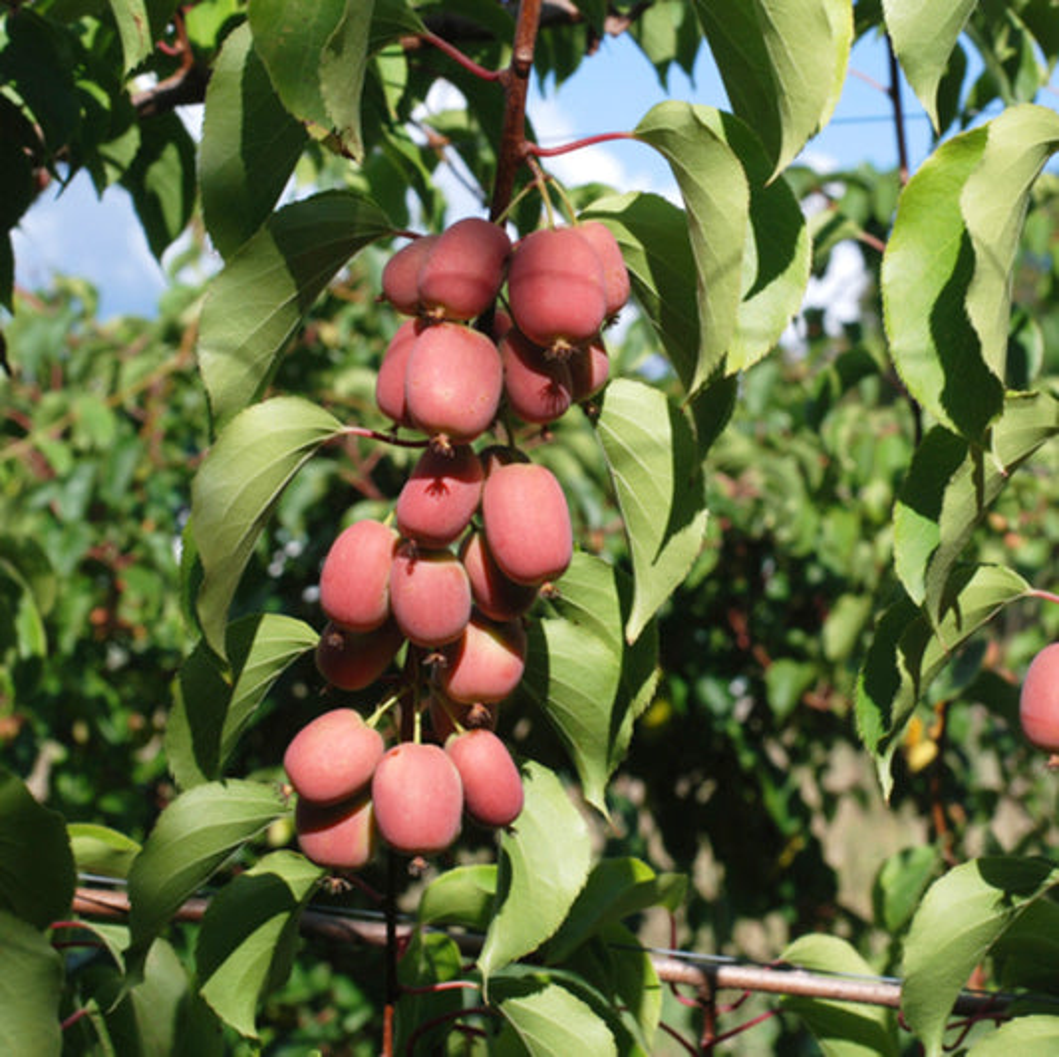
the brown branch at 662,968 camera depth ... 56.3 cm
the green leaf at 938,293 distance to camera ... 42.2 cm
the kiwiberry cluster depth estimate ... 42.8 cm
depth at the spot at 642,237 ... 44.7 cm
